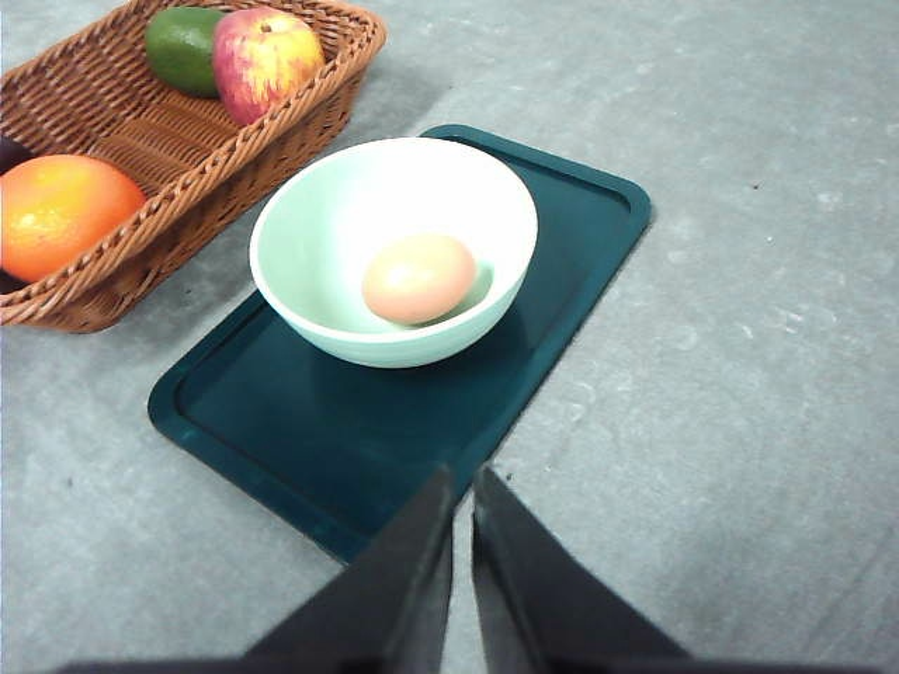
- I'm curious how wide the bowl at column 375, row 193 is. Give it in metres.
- 0.125 metres
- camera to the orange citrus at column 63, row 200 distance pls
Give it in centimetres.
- 31.5 centimetres
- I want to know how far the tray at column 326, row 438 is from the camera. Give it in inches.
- 11.8 inches
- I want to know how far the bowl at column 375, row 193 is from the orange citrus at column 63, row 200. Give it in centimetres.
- 15.2 centimetres
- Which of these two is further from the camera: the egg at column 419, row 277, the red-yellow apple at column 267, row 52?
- the red-yellow apple
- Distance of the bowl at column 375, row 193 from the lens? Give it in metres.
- 0.338 metres
